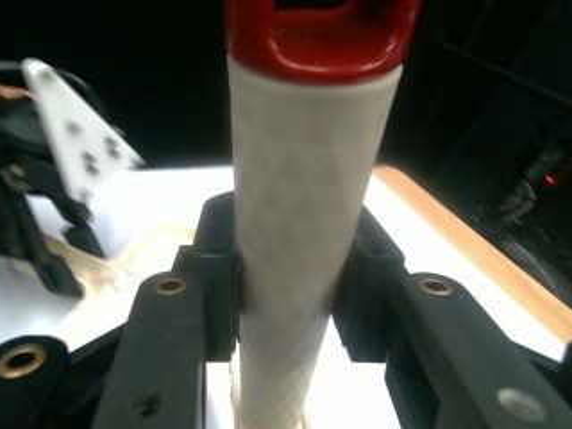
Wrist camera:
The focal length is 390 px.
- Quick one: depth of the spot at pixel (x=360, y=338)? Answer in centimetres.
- approximately 8.3 cm
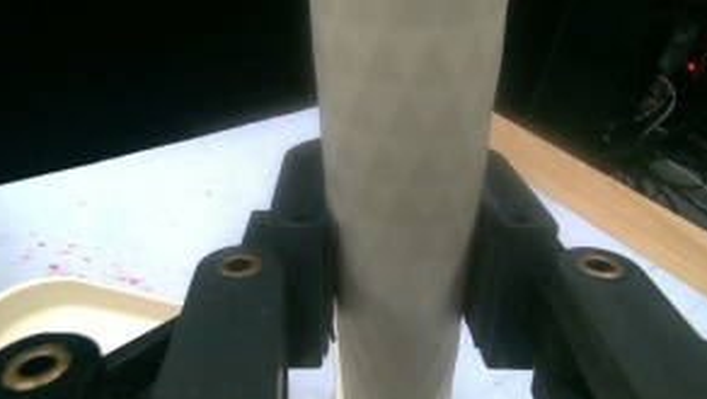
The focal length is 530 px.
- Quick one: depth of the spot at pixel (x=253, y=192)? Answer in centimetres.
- approximately 35.8 cm
